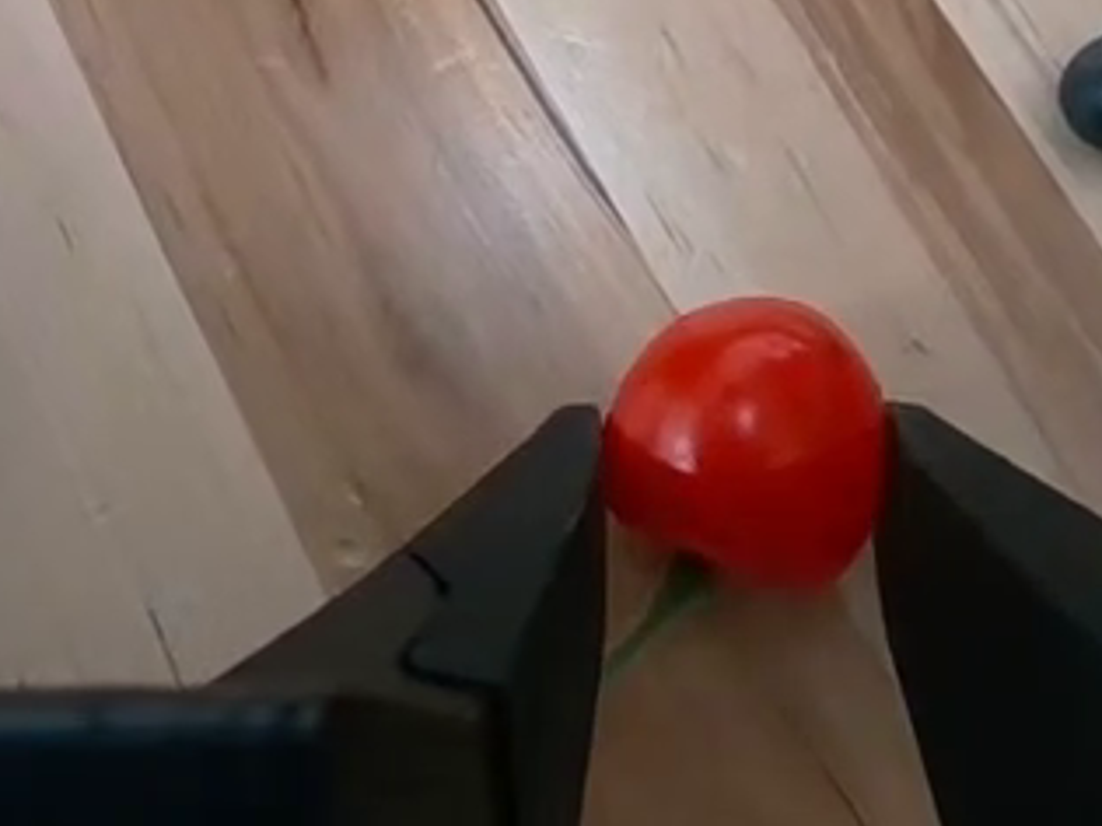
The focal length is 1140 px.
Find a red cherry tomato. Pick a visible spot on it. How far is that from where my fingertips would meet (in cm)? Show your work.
Where the fingertips would meet: at (759, 466), depth ≈ 11.0 cm
Red cherry tomato: at (743, 439), depth ≈ 9.9 cm
Forward = object depth - fingertip depth = 9.9 - 11.0 = -1.1 cm
Right of the fingertips ≈ -0.2 cm
Down from the fingertips ≈ -0.4 cm
Total distance = sqrt(forward^2 + right^2 + down^2) = sqrt((-1.1)^2 + (-0.2)^2 + (-0.4)^2) = 1.2 cm
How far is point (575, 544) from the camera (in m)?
0.080
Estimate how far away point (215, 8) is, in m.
0.126
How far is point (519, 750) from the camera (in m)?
0.064
